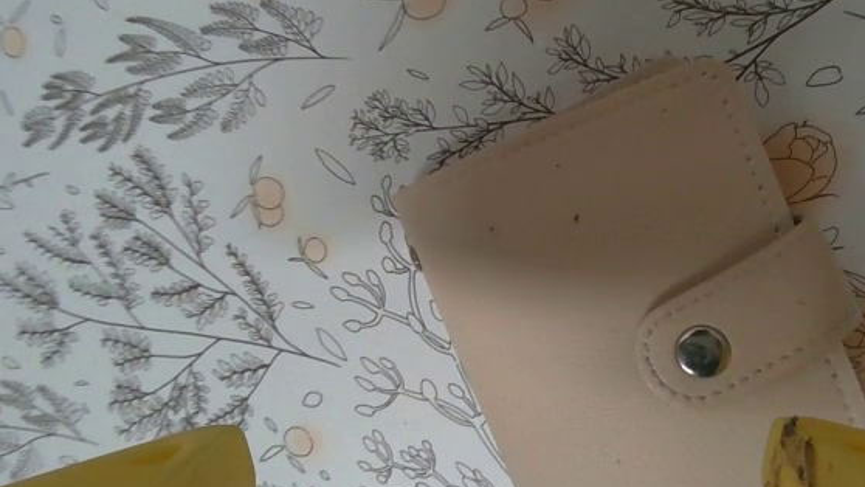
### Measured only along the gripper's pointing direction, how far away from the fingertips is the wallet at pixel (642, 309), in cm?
3.0 cm

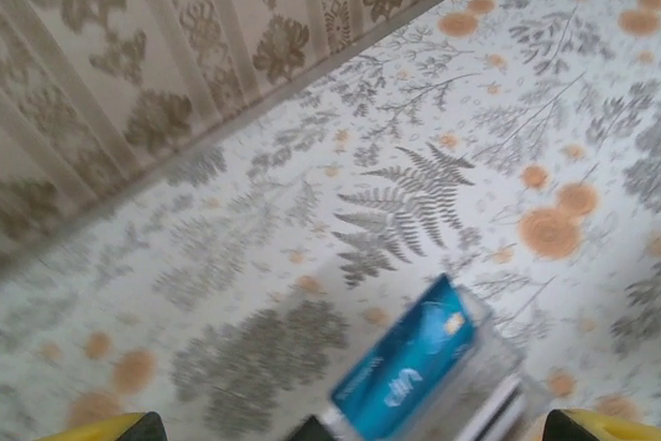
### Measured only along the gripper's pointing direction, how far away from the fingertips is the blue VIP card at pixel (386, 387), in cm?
11.6 cm

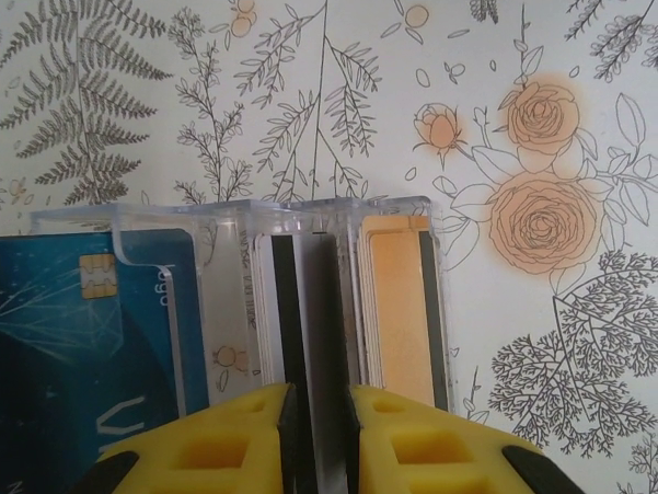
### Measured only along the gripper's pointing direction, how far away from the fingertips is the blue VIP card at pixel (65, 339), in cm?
1.2 cm

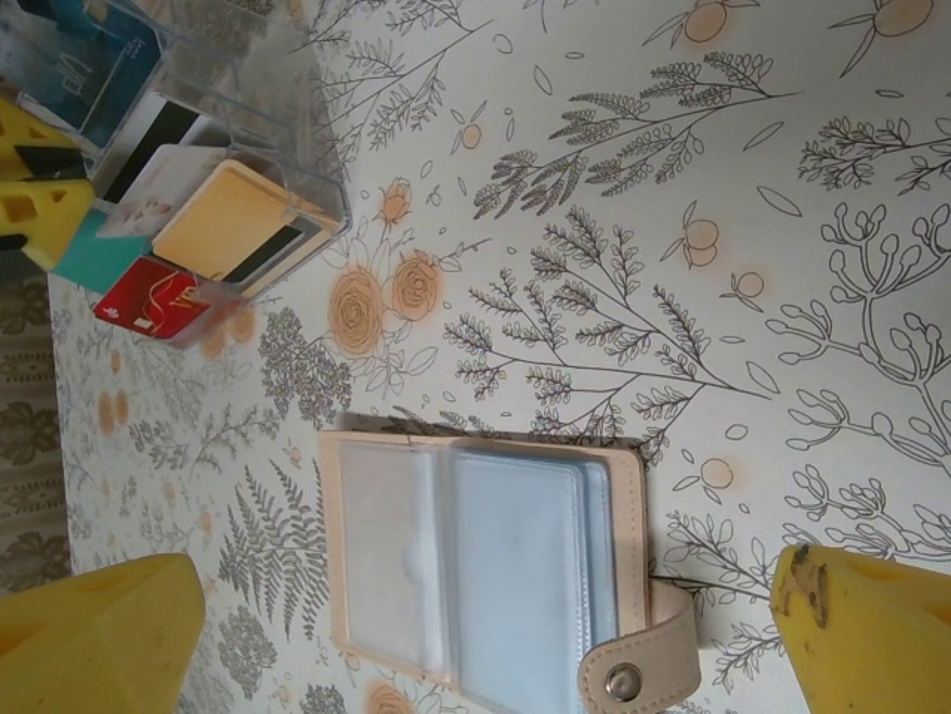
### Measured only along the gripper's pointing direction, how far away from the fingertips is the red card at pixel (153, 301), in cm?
24.3 cm

